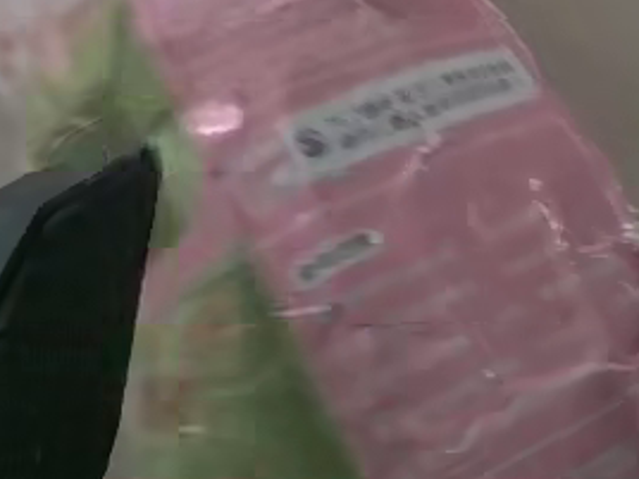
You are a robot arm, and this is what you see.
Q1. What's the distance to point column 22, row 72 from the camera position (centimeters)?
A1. 14.2 cm or so.

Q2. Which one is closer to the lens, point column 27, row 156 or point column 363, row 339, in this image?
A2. Should be point column 363, row 339.

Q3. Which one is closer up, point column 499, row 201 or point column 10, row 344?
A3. Point column 10, row 344 is closer to the camera.

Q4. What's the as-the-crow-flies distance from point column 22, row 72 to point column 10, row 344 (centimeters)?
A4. Best guess: 8.2 cm.

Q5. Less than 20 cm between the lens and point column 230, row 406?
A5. Yes.

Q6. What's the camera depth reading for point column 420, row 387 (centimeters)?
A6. Point column 420, row 387 sits about 9.6 cm away.

